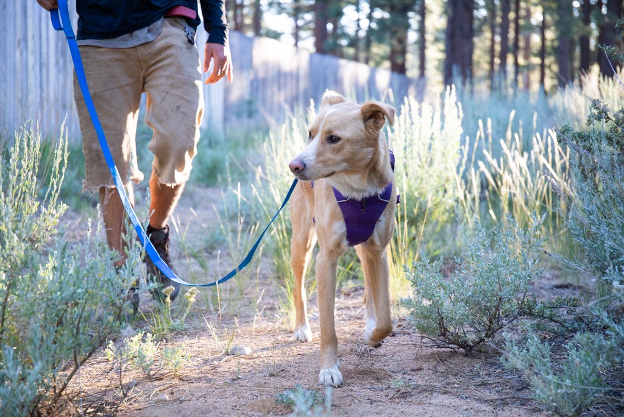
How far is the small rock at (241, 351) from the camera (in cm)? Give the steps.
Endpoints: (228, 351), (252, 351)
Physical size ≈ 15.0 cm
Size in the image = 252 - 228 = 24 px
Focal length ≈ 520 px
Depth = focal length · physical size / size in the image = 520 · 15.0 / 24 = 325.0 cm
